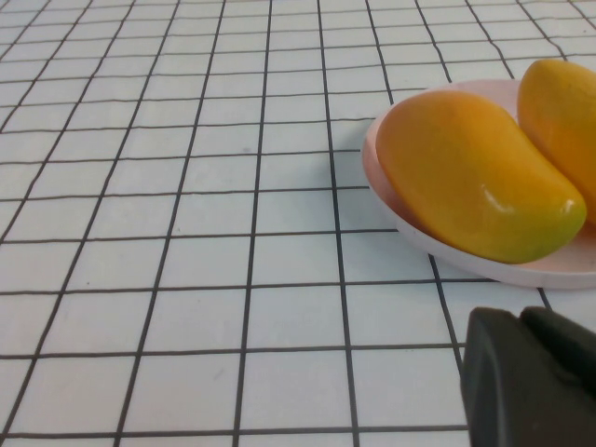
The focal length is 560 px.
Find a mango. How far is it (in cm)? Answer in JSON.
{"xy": [482, 191], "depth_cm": 25.5}
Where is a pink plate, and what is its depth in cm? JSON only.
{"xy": [568, 269], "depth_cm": 28.4}
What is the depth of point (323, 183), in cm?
35.3
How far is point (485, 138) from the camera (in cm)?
26.8
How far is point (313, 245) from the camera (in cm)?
31.3
